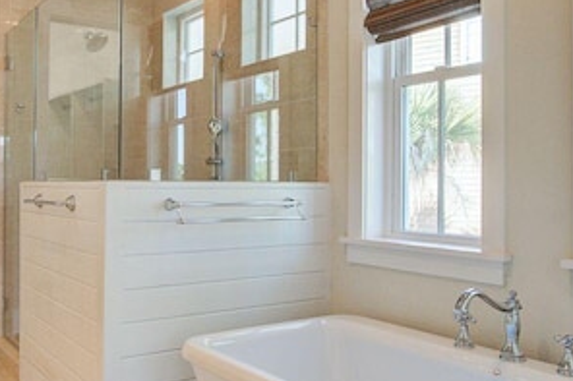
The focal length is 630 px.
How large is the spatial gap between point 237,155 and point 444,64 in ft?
3.55

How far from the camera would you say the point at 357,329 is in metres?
2.54

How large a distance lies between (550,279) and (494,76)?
0.71 meters

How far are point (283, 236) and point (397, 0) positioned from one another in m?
1.10

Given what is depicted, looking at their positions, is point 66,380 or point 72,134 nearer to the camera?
point 66,380

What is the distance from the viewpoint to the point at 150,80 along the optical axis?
3141mm

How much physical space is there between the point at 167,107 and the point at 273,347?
1.38 metres

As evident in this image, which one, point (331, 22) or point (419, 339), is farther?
point (331, 22)

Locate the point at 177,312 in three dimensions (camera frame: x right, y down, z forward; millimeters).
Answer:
(-443, 487, 2496)

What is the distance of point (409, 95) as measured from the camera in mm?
2782

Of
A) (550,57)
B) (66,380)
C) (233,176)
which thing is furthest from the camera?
(233,176)

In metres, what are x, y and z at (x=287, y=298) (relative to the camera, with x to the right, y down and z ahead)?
(-0.01, 0.48, 2.85)

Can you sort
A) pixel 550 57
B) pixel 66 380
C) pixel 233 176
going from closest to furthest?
pixel 550 57, pixel 66 380, pixel 233 176

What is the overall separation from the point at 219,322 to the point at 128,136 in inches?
39.4

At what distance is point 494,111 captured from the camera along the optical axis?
2.31 m

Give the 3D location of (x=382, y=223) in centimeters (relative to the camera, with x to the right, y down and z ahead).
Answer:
(41, 14, 285)

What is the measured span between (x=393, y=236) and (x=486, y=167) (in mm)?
593

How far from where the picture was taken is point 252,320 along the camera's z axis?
2734mm

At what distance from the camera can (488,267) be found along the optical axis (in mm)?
2333

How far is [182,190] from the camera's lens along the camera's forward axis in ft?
8.16

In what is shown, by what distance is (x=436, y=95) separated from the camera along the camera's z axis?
268 centimetres

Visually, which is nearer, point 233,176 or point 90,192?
point 90,192

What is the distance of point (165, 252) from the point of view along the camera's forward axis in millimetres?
2456
